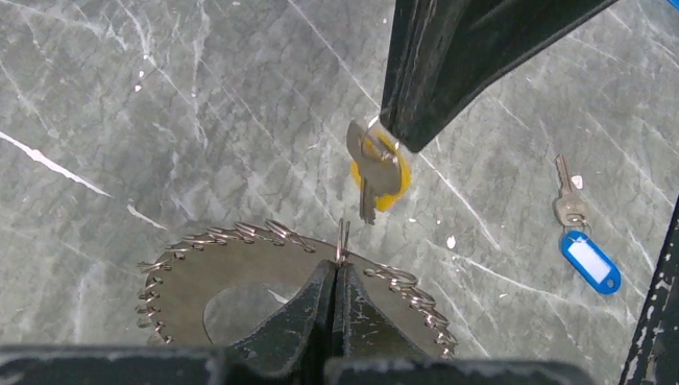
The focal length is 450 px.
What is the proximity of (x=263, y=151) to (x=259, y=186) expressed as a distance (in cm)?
2.4

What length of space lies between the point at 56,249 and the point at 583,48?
39.4cm

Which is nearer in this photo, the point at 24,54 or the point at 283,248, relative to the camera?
the point at 283,248

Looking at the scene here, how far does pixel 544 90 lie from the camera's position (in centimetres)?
33.4

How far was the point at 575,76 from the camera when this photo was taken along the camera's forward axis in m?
0.341

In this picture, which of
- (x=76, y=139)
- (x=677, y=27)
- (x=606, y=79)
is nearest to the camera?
(x=76, y=139)

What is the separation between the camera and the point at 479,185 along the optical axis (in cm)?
30.2

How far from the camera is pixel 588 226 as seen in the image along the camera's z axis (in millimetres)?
299

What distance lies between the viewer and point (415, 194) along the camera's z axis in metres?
0.295

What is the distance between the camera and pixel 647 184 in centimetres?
31.6

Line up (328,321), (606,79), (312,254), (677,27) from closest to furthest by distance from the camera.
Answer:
(328,321)
(312,254)
(606,79)
(677,27)

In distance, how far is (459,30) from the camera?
0.355 feet

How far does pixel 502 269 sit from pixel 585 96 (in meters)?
0.156

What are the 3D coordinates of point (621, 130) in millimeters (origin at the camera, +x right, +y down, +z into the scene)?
(211, -46, 329)

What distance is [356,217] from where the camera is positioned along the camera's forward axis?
28.6 cm

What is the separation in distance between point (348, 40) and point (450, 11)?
239 millimetres

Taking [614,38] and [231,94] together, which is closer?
[231,94]

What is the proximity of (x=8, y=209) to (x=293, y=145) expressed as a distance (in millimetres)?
171

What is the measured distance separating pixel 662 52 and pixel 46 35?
0.459m

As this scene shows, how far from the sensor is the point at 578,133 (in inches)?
12.77

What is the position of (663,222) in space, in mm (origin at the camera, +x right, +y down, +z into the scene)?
(230, 21, 307)

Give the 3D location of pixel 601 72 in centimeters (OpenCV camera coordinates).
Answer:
(20.4, -9.3, 34.5)

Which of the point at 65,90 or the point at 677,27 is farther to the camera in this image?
the point at 677,27
